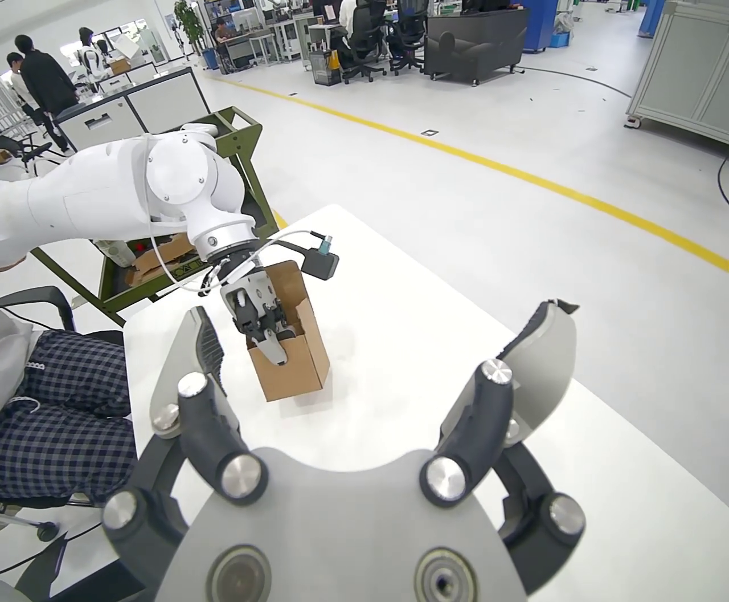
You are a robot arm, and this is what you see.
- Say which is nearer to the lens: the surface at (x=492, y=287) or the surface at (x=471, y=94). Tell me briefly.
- I'd say the surface at (x=492, y=287).
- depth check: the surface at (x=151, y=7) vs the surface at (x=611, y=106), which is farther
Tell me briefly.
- The farther one is the surface at (x=151, y=7).
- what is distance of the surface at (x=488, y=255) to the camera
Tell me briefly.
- About 1.32 m from the camera.
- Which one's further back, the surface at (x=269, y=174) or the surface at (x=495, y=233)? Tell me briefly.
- Looks like the surface at (x=269, y=174).
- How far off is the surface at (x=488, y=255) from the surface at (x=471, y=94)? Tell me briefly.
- I get 2.16 m.
